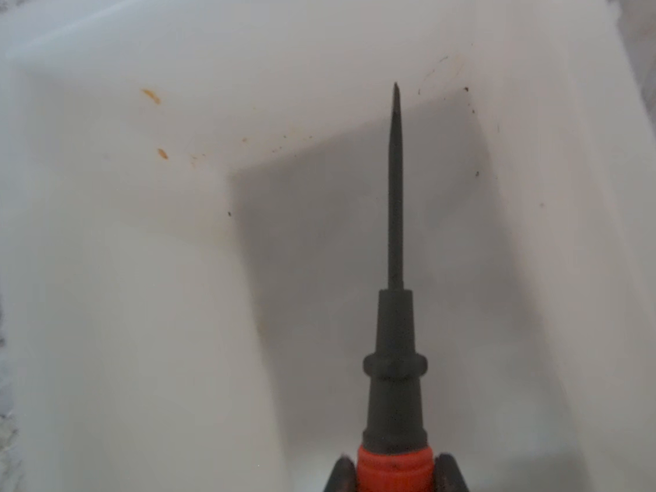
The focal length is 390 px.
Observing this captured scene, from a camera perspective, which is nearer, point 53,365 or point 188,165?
point 53,365

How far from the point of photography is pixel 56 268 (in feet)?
0.287

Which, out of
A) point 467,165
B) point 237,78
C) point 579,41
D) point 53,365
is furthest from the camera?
point 467,165

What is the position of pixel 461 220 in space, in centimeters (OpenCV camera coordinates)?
(4.7, -0.8, 13.0)

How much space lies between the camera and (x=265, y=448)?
0.439ft

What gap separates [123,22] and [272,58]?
0.031 m

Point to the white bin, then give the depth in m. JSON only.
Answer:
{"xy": [113, 255], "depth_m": 0.101}

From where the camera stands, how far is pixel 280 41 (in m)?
0.099

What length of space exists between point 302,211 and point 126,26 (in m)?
0.073

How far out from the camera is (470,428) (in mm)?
122

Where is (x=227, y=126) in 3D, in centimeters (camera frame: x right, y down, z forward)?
(-2.9, -3.4, 12.7)

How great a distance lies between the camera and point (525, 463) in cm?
11.5

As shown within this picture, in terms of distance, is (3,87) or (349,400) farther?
(349,400)

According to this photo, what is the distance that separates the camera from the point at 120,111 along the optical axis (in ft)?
0.366

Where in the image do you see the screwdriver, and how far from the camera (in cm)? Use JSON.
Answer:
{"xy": [395, 376], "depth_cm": 8.1}

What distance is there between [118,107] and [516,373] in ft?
0.440

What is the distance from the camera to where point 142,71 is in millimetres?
102

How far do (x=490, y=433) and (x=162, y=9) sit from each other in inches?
5.42

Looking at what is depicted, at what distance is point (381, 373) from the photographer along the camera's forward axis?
8.2 cm
